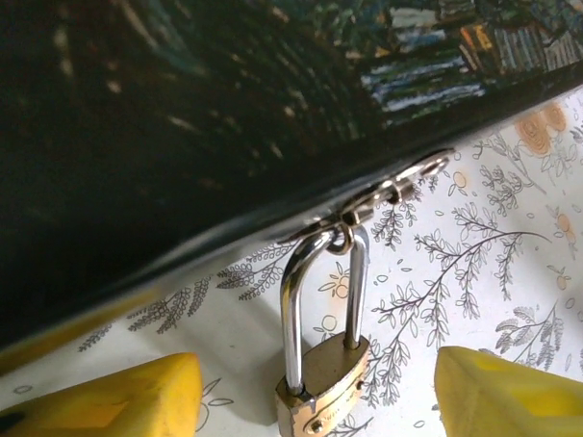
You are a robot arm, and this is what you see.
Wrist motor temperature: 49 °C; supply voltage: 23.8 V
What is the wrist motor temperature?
The wrist motor temperature is 49 °C.
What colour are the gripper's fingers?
The gripper's fingers are yellow.
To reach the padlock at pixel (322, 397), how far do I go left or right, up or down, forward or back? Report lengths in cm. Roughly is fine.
0 centimeters right, 1 centimeter down, 0 centimeters back
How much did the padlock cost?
Can't tell from the photo.
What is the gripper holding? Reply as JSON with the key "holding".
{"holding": null}
